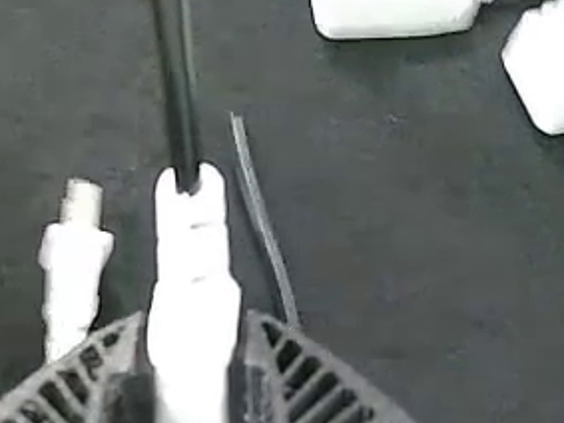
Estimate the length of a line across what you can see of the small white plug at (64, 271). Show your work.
Actual span ≈ 1.6 cm
Edge pixels: (42, 266), (99, 279)
Span in pixels = √((99 - 42)² + (279 - 266)²) = 58 px
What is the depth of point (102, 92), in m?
0.273
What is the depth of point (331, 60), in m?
0.281
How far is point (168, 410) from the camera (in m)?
0.124
